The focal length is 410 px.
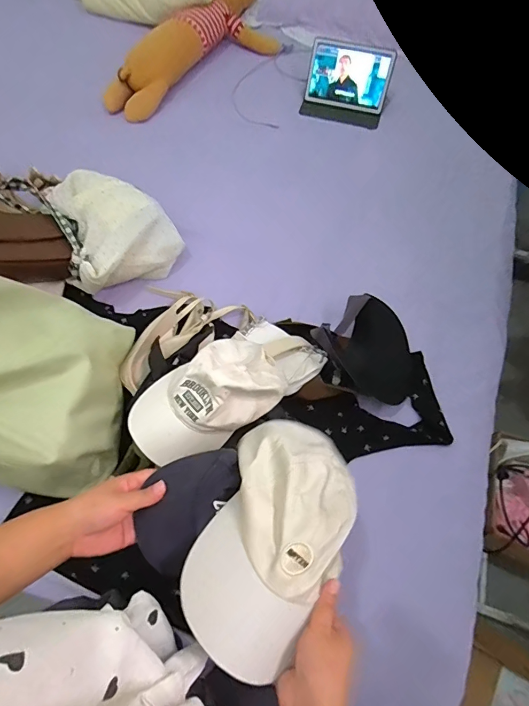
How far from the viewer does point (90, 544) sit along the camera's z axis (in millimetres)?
433

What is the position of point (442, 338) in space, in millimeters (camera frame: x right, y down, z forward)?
(402, -33, 925)

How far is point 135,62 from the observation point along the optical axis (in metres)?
1.18

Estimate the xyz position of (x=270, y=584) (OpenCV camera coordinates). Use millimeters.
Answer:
(5, 216, 384)

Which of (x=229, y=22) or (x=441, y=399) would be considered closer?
(x=441, y=399)

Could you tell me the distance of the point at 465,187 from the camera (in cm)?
110.2

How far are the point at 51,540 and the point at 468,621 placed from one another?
68.6cm

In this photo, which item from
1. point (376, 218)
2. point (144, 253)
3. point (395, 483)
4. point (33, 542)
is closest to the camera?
point (33, 542)

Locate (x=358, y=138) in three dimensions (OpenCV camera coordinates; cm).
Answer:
(28.1, -64.2, 122.7)

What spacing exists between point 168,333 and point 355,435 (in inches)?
17.15

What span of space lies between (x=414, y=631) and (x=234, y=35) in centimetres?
165.4

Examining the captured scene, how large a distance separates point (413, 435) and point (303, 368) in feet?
0.85

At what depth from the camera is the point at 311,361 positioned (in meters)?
0.81

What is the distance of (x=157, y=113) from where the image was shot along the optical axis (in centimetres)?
122.0

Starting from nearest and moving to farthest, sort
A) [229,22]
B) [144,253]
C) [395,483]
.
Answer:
[395,483] → [144,253] → [229,22]

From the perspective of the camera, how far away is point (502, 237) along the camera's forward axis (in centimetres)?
102.1

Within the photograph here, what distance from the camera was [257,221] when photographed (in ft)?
3.50

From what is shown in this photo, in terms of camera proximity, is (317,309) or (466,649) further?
(317,309)

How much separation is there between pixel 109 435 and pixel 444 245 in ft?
2.95

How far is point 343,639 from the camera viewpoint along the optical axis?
1.295 ft

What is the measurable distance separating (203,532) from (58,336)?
1.499ft

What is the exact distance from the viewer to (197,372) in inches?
24.82

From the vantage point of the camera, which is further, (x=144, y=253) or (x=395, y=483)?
(x=144, y=253)
